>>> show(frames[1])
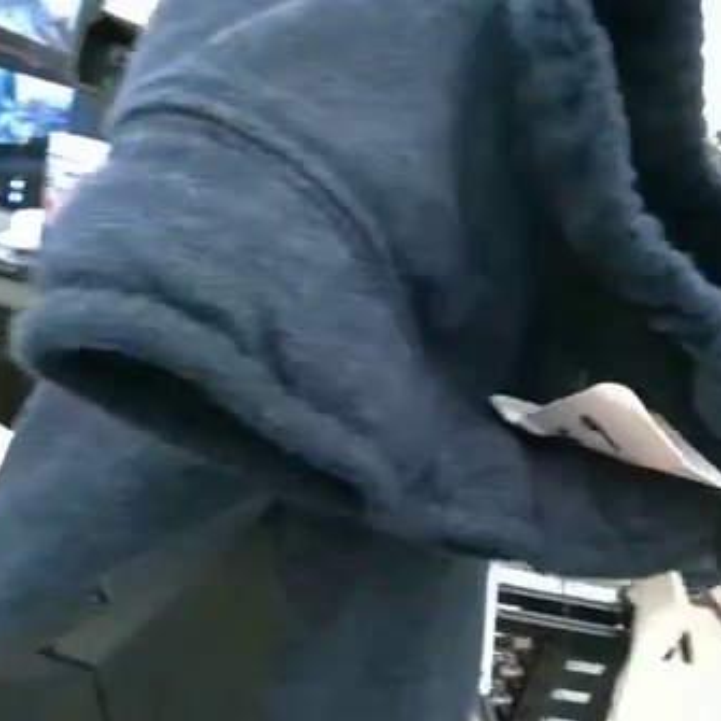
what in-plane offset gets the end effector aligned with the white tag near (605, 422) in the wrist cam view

right 1.7 cm / up 1.5 cm

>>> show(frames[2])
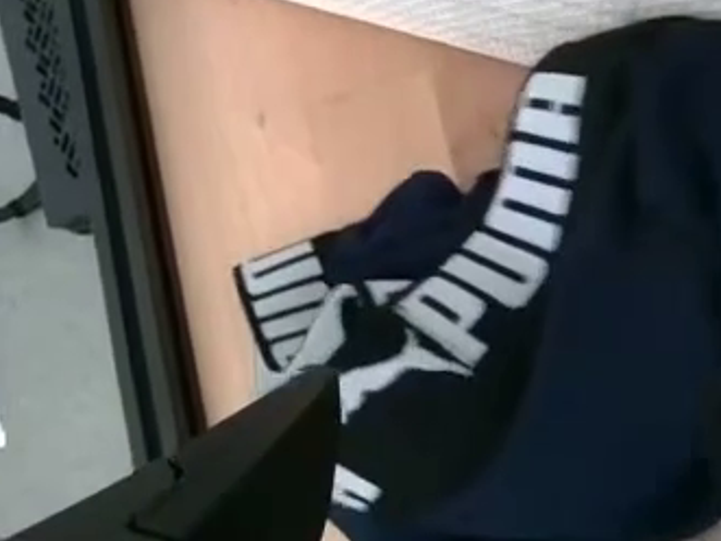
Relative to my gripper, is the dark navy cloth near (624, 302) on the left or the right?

right

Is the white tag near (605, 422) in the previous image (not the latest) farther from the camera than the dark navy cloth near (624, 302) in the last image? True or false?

false

